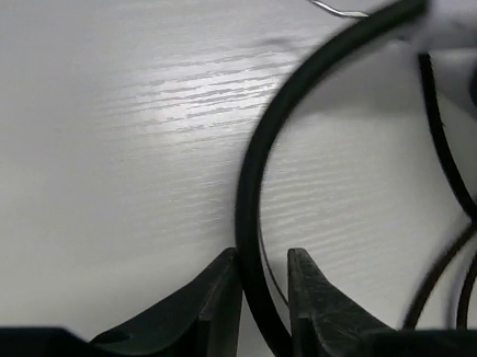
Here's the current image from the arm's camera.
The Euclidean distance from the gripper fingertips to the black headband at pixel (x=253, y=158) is three centimetres.
